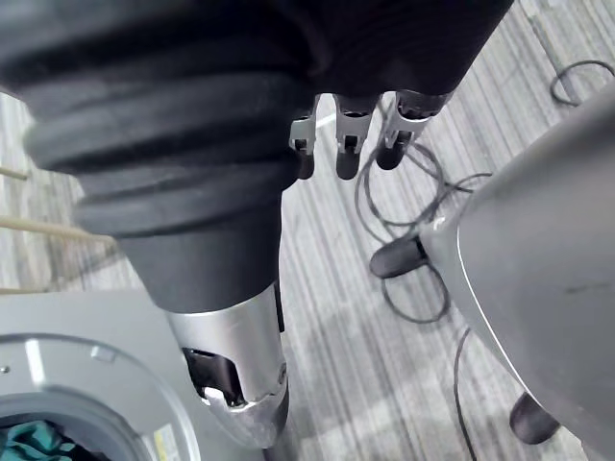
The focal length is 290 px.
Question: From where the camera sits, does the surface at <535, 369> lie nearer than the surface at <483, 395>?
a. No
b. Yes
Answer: b.

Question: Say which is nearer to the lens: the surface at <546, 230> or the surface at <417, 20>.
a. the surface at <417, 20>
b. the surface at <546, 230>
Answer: a.

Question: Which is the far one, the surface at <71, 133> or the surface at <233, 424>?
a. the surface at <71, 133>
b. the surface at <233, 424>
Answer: b.

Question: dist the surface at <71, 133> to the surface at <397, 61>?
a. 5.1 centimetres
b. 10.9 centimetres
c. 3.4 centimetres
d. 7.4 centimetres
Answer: d.

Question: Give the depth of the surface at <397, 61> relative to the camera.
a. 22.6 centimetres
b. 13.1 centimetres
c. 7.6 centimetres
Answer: c.

